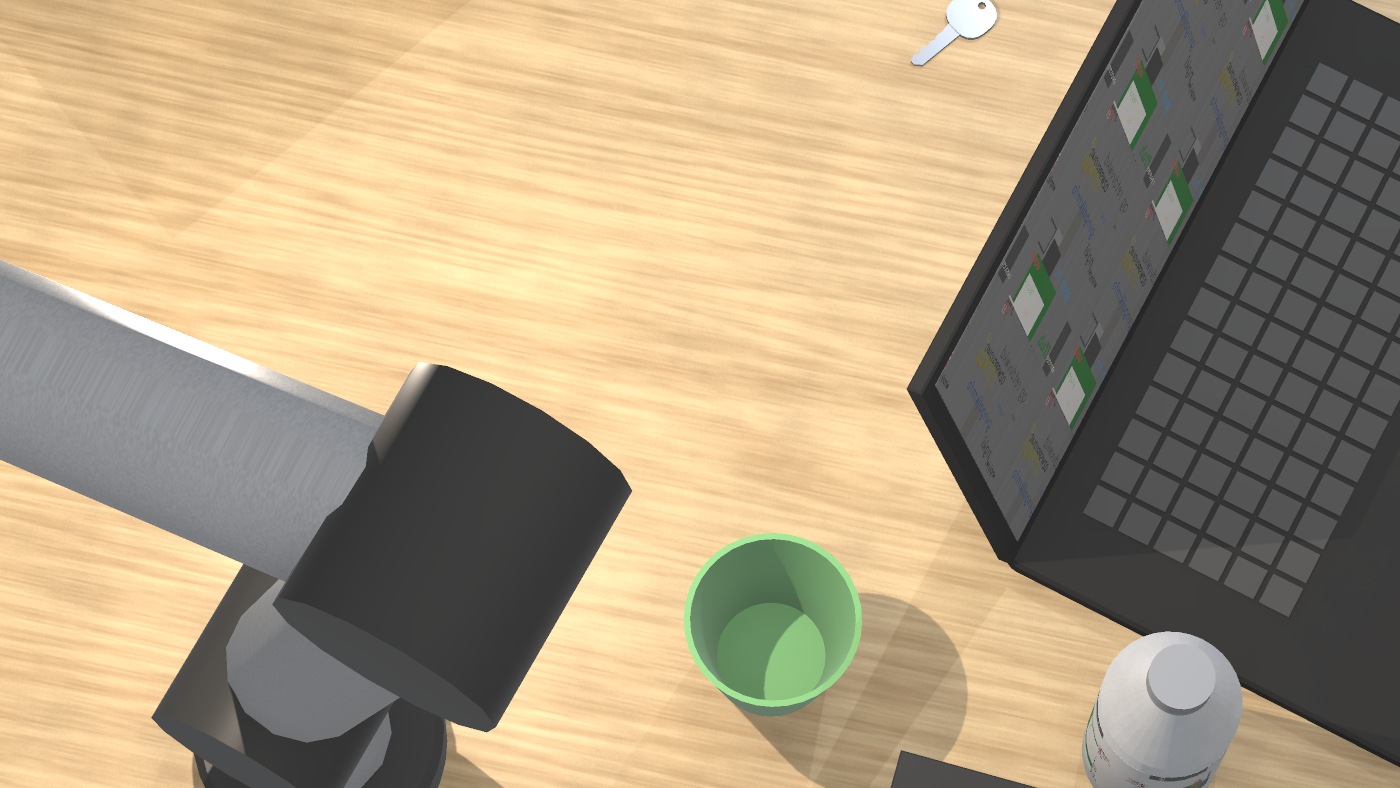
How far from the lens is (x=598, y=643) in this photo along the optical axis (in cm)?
225.4

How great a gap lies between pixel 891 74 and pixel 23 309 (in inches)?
28.70

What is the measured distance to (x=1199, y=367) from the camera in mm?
2279

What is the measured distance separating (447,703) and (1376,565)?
73.4cm

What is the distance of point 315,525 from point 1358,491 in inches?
30.29

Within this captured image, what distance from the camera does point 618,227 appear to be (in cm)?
231.3

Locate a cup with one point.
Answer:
(772, 622)

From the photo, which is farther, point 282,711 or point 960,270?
point 960,270

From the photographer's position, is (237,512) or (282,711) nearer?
(237,512)

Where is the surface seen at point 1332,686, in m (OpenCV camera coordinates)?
(0.304, 0.140, 2.234)

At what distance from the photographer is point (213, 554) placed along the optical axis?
2.267 metres

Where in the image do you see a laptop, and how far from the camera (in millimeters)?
[1203, 349], 2281 millimeters

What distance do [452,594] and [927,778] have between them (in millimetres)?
615

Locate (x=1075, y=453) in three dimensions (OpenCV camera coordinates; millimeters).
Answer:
(183, 29, 2267)

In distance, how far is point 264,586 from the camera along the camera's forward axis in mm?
2060

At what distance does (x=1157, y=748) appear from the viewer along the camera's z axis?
6.923 feet

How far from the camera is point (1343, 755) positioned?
2237mm

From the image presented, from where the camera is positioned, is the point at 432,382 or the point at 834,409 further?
the point at 834,409

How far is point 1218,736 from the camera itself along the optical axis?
2114mm
